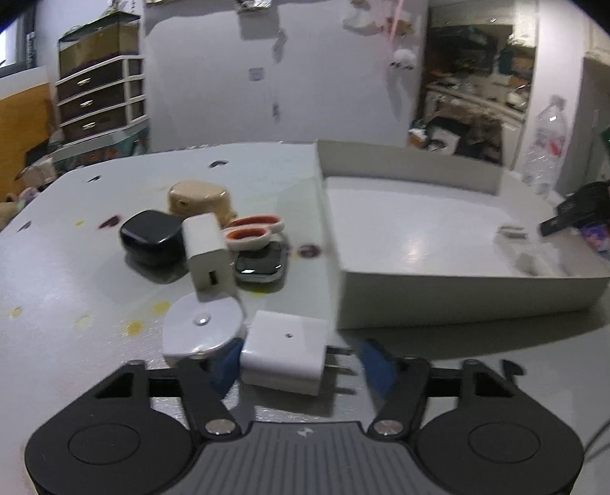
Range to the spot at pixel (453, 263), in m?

0.239

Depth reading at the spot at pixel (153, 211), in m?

0.238

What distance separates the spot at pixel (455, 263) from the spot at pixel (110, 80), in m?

1.128

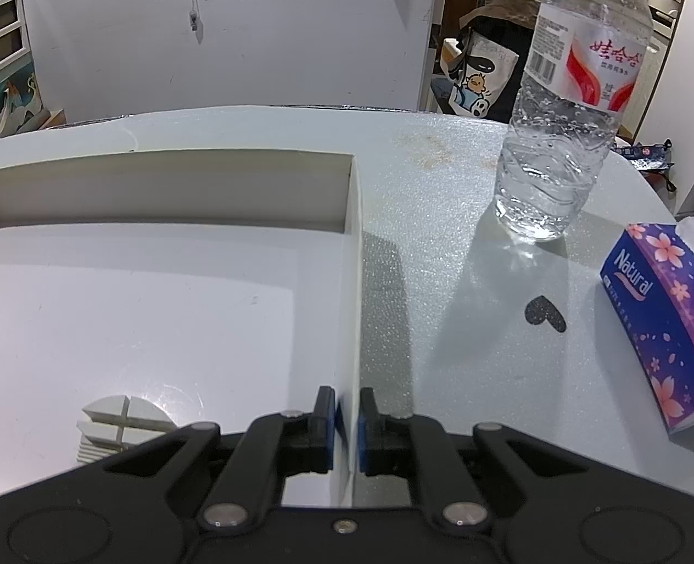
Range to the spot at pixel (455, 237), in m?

0.259

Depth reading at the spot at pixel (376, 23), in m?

0.851

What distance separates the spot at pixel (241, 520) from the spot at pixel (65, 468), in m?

0.158

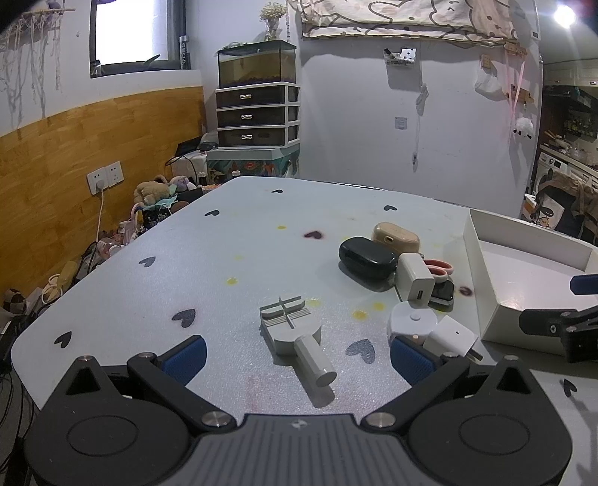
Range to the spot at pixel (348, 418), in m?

0.061

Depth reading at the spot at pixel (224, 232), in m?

0.453

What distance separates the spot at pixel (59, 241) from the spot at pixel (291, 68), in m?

1.151

